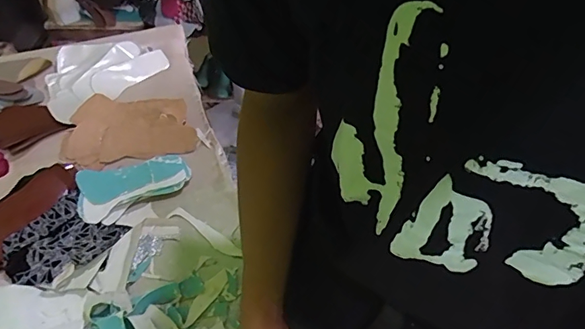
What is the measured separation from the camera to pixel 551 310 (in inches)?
12.71

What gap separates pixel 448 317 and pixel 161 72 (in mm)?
757

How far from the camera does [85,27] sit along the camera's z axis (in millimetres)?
1269

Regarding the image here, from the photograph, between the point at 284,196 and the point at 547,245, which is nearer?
the point at 547,245

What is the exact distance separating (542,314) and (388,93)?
20.8 cm

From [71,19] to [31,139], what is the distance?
57.9 cm

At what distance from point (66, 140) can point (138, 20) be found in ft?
2.096

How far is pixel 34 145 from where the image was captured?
2.593ft

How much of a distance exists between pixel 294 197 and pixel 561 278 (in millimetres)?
262

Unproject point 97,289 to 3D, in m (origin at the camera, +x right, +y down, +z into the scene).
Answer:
(-0.269, 0.173, 0.618)

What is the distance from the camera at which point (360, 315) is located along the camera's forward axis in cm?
42.1

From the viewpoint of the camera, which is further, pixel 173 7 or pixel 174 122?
pixel 173 7

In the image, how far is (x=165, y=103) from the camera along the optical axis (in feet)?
2.731

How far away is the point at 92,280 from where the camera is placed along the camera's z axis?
0.624m

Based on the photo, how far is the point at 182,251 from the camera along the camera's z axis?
0.676m

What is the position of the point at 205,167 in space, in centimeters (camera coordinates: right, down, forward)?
(-15.1, 0.5, 77.9)

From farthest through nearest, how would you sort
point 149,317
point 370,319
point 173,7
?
point 173,7 > point 149,317 > point 370,319

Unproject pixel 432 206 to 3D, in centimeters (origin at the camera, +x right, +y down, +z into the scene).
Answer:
(8.6, 2.6, 28.1)

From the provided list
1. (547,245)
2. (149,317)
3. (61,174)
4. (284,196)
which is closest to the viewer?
(547,245)

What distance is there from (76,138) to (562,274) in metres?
0.735

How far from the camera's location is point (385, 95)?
26.3cm

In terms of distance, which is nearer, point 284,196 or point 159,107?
point 284,196

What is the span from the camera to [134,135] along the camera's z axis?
80.2 centimetres
